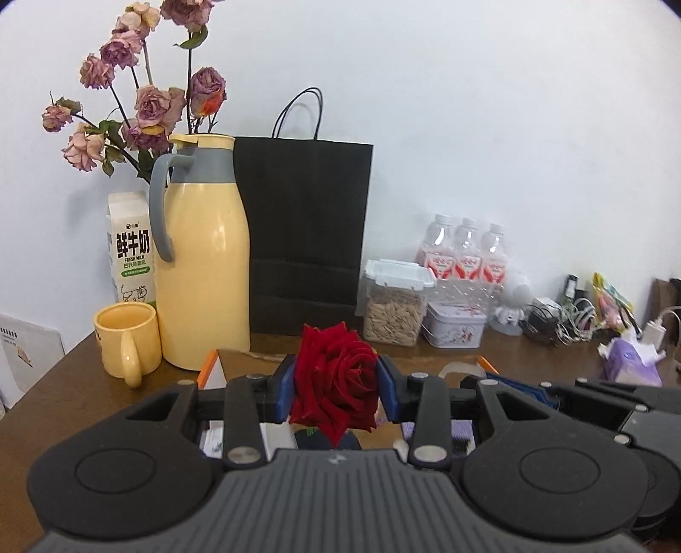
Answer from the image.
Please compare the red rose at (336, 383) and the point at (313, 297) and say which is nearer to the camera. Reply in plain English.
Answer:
Of the red rose at (336, 383) and the point at (313, 297), the lower depth value goes to the red rose at (336, 383).
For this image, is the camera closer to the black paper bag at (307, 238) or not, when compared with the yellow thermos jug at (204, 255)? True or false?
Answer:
false
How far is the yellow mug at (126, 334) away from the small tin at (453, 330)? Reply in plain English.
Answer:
The estimated distance from the small tin at (453, 330) to the yellow mug at (126, 334) is 505 mm.
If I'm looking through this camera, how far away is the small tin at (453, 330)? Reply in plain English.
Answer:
From the look of it, the small tin at (453, 330) is 529 mm from the camera.
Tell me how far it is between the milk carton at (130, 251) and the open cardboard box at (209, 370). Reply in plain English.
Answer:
In the real scene, the milk carton at (130, 251) and the open cardboard box at (209, 370) are separated by 273 mm, point to point.
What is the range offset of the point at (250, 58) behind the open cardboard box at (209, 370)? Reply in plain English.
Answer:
From the viewpoint, the point at (250, 58) is farther than the open cardboard box at (209, 370) by approximately 192 mm.
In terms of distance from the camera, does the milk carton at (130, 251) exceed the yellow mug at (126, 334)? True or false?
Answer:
true
